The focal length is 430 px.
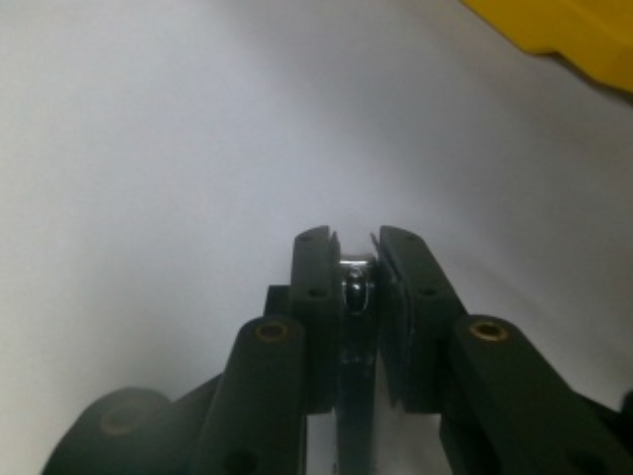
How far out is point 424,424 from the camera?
81 mm

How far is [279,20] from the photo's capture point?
0.518 ft

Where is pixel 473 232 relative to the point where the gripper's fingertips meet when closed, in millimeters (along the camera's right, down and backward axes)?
(34, -8, -6)

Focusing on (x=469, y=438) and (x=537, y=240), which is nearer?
(x=469, y=438)

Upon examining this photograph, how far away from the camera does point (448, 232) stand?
4.68 inches

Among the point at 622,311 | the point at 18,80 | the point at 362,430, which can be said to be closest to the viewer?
the point at 362,430

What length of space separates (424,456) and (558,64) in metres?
0.13

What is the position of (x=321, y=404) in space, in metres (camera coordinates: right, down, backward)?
(0.001, 0.029, -0.075)

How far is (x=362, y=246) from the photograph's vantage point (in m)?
0.11

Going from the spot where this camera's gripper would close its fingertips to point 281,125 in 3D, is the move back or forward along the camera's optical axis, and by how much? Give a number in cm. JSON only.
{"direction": "forward", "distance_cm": 2.6}

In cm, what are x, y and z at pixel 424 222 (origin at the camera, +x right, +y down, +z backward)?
(3.0, -0.4, -12.1)

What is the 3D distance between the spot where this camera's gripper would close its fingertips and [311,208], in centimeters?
2.3

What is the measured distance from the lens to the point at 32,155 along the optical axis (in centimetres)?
14.4

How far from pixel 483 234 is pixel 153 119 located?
0.366 feet

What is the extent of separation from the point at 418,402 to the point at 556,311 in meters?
0.06

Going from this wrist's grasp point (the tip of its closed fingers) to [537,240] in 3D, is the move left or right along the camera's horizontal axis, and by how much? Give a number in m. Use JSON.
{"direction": "right", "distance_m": 0.050}

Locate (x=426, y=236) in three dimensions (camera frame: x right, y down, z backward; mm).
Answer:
(30, 0, -119)

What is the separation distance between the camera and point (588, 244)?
114 millimetres

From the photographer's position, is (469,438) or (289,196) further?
(289,196)

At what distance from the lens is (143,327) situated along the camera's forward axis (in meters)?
0.12

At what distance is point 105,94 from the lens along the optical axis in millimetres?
151

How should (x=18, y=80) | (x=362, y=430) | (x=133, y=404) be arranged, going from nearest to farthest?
1. (x=133, y=404)
2. (x=362, y=430)
3. (x=18, y=80)

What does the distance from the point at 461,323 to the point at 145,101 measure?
130 millimetres

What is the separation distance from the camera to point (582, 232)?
0.12 m

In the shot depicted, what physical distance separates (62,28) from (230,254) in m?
0.12

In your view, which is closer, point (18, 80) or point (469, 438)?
point (469, 438)
